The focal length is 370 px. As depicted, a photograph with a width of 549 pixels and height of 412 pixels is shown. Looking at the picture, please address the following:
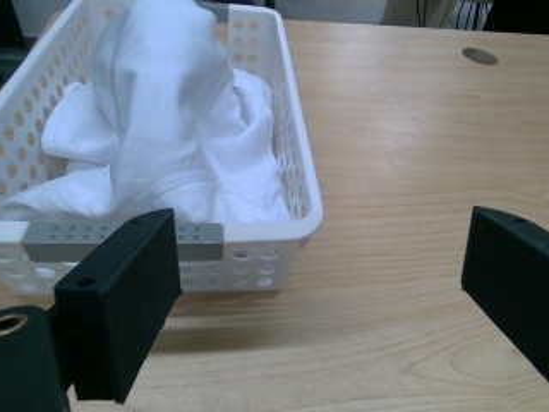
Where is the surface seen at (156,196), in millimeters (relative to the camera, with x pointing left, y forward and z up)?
(53, 169, 4)

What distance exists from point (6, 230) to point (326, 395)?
0.167 metres

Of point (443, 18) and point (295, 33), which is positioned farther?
point (443, 18)

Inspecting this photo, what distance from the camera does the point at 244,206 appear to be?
0.716ft

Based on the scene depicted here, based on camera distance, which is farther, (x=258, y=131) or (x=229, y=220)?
(x=258, y=131)

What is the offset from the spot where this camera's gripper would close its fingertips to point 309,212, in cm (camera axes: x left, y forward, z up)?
(-0.4, 6.3, 0.4)

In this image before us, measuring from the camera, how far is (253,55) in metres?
0.357

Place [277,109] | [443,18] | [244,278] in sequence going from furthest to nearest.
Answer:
[443,18] → [277,109] → [244,278]

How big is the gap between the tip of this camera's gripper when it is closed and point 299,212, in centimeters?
9.1

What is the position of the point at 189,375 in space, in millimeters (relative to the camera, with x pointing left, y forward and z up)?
(44, 191, -87)

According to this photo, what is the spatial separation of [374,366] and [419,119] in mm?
265

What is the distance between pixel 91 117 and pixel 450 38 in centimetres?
51.1

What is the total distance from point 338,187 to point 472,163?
13.9 cm

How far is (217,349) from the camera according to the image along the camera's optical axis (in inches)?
7.93

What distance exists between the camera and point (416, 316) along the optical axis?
227 mm

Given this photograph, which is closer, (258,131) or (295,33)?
(258,131)

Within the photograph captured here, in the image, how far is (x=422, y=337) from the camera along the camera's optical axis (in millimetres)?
218

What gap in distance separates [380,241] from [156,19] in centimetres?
19.8

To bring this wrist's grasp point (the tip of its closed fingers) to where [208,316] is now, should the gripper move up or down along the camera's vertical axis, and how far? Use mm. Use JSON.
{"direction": "down", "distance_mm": 57}

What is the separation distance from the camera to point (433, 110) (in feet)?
1.288

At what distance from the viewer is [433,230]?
10.87 inches

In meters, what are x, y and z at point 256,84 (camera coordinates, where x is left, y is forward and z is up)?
(0.015, 0.301, 0.098)

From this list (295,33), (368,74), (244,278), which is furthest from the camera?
(295,33)

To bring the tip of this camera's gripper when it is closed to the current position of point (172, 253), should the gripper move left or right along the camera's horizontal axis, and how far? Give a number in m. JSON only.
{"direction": "left", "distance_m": 0.037}

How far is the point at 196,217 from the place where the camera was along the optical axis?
168 millimetres

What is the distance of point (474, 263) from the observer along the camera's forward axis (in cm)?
9.3

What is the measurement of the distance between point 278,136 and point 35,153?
0.526 feet
